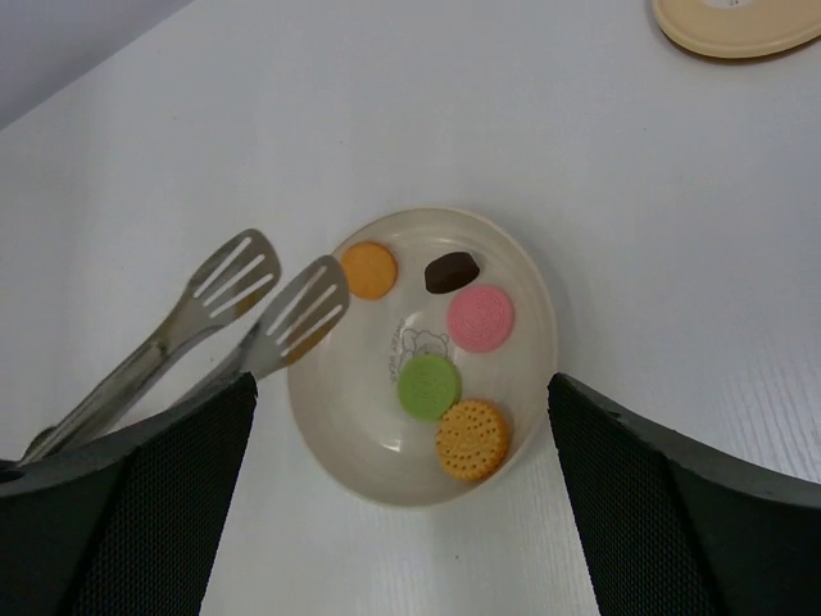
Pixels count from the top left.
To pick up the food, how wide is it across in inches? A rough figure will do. 2
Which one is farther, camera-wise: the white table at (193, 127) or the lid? white table
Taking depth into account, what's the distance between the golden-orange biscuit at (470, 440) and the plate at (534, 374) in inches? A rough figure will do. 2
